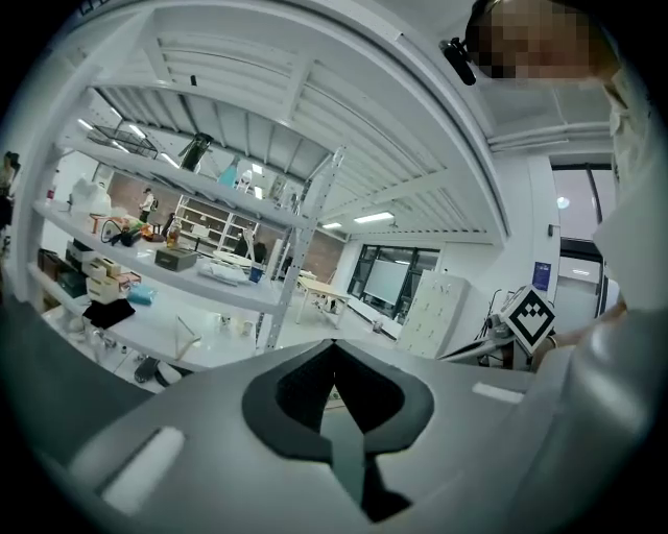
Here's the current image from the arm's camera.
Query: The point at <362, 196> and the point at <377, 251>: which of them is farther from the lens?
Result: the point at <377, 251>
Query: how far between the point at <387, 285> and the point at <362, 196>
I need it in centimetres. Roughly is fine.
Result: about 274 centimeters
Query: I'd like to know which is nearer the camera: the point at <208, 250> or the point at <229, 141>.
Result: the point at <229, 141>
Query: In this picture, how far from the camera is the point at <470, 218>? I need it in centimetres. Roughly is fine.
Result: about 232 centimeters
